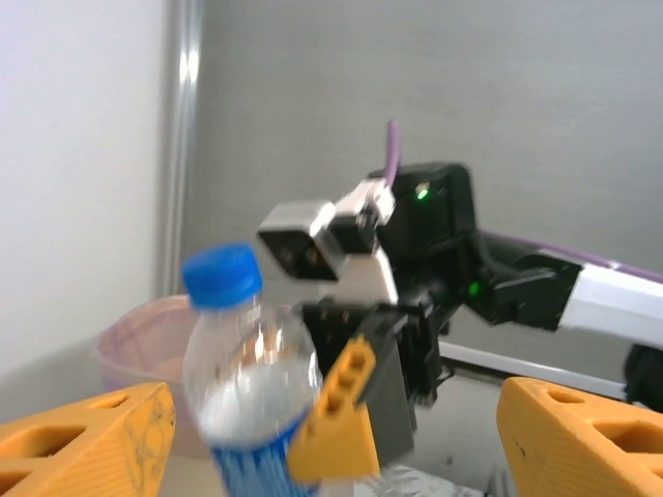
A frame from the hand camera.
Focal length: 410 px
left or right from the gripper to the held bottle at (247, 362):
left
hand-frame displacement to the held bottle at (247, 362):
3.4 cm left, 3.7 cm down, 5.5 cm forward
